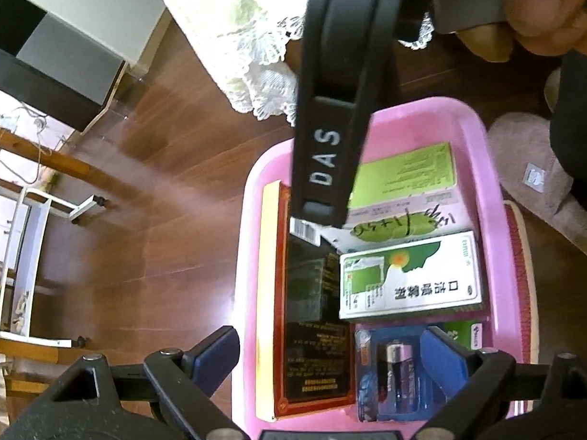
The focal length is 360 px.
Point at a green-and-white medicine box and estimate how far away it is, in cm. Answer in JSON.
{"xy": [412, 277], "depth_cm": 25.0}
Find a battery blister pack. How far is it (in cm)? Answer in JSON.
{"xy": [397, 378], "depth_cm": 25.3}
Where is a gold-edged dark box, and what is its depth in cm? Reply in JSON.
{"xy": [316, 368], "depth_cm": 24.5}
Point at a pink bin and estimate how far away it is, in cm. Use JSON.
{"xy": [469, 146], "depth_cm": 18.2}
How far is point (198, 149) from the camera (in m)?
0.918
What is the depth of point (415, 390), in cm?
24.6
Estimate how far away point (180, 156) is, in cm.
96.4
